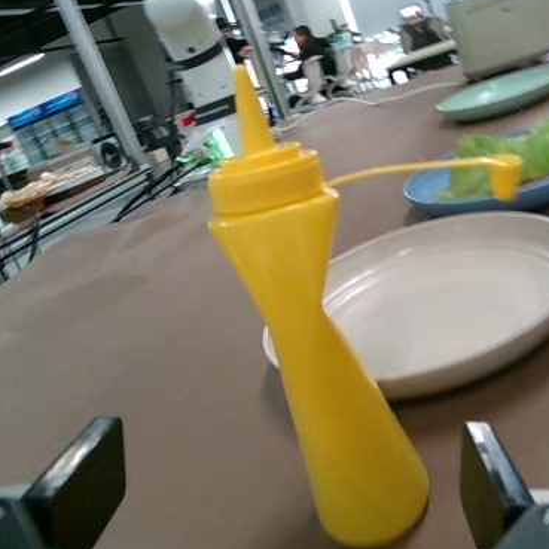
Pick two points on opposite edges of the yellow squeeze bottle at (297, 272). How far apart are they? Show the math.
True size ≈ 15.8 cm
Edge pixels: (239, 119), (398, 538)
Size in pixels = √((398 - 239)² + (538 - 119)²) = 448 px
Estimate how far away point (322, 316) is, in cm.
18.7
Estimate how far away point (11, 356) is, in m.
0.567
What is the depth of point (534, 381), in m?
0.266
